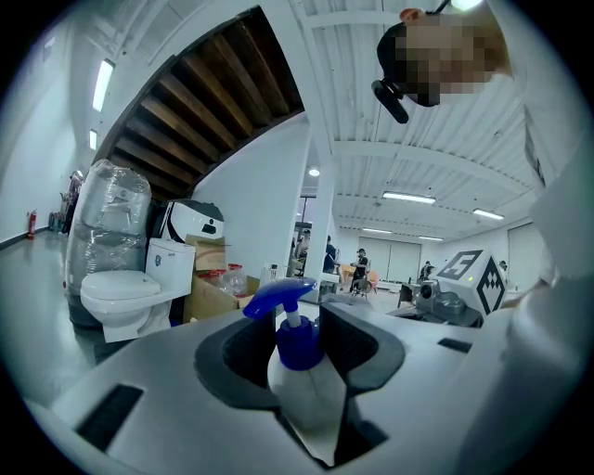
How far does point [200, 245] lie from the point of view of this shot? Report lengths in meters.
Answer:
0.912
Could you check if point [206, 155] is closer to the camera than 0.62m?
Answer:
No.
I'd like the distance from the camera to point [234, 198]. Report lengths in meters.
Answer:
1.528
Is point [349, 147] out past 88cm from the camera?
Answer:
Yes.
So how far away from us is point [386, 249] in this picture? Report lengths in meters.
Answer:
4.295
